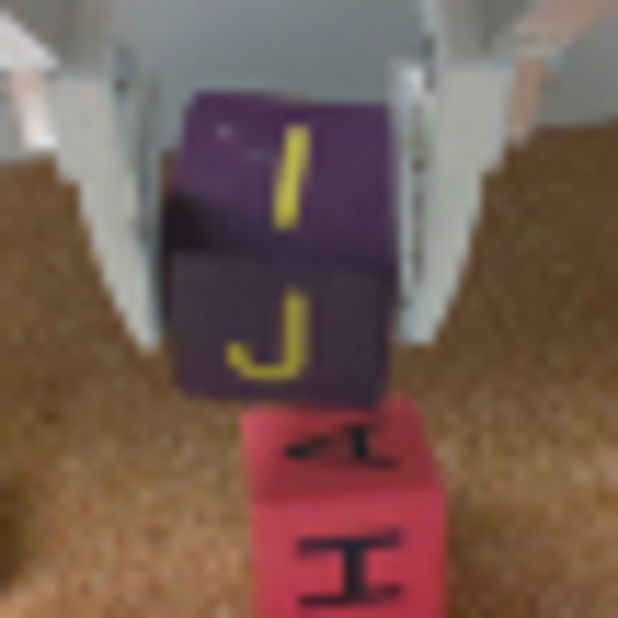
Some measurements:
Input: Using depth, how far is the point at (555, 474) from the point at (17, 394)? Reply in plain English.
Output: roughly 13.6 cm
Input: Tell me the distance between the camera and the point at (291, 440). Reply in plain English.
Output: The point at (291, 440) sits about 22.2 cm away.
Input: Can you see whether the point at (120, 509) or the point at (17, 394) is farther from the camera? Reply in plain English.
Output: The point at (17, 394) is the more distant one.
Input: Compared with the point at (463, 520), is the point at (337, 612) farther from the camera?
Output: No.
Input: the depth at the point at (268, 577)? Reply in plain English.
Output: Somewhere near 21.6 cm.
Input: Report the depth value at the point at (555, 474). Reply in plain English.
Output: Looks like 27.3 cm.
